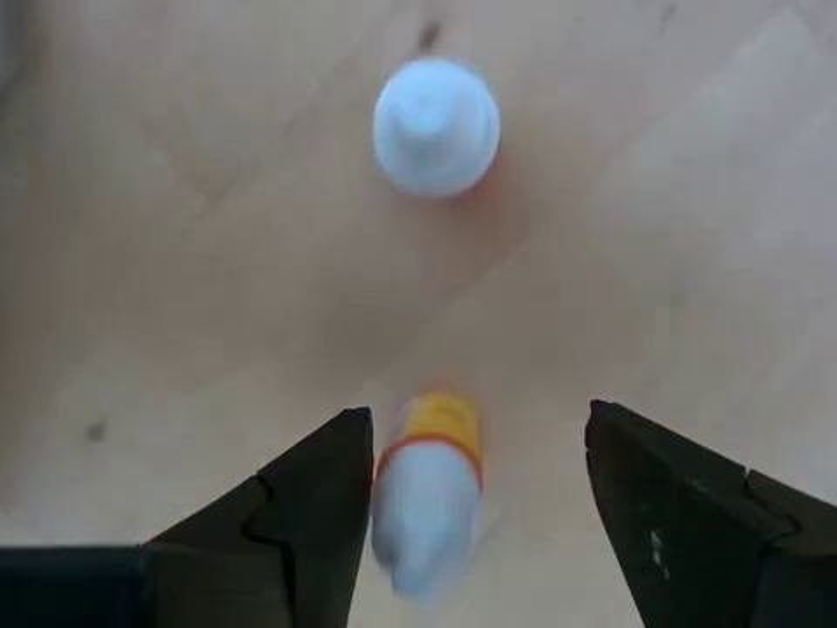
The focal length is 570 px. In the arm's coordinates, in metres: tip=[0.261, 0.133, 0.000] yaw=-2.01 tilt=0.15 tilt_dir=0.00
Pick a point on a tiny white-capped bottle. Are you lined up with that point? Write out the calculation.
Tiny white-capped bottle: pixel (428, 470)
Spot straight below the gripper: (474, 407)
Offset right in the picture ≈ -0.008 m
Offset up in the picture ≈ -0.004 m
Picture right, in the arm's axes = (cos(yaw), sin(yaw)) = (cos(-2.01), sin(-2.01)) = (-0.425, -0.905)
Picture up, in the arm's axes = (-sin(yaw), cos(yaw)) = (0.905, -0.425)
Move = offset right · picture right + offset up · picture up = -0.008 · (-0.425, -0.905) + (-0.004) · (0.905, -0.425) = (0.000, 0.009) m
New position = tip + move = (0.261, 0.133) + (0.000, 0.009) = (0.261, 0.142) m
Distance to move = √(0.000² + 0.009²) = 0.009 m
Lined up (within 0.02 m)? 0.009 < 0.02, so yes
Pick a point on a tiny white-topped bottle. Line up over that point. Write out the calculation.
Tiny white-topped bottle: pixel (436, 121)
Spot straight below the gripper: (474, 407)
Offset right in the picture ≈ -0.006 m
Offset up in the picture ≈ 0.050 m
Picture right, in the arm's axes = (cos(yaw), sin(yaw)) = (cos(-2.01), sin(-2.01)) = (-0.425, -0.905)
Picture up, in the arm's axes = (-sin(yaw), cos(yaw)) = (0.905, -0.425)
Move = offset right · picture right + offset up · picture up = -0.006 · (-0.425, -0.905) + 0.050 · (0.905, -0.425) = (0.048, -0.016) m
New position = tip + move = (0.261, 0.133) + (0.048, -0.016) = (0.309, 0.117) m
Distance to move = √(0.048² + (-0.016)²) = 0.051 m
Lined up already (within 0.02 m)? 0.051 ≥ 0.02, so no
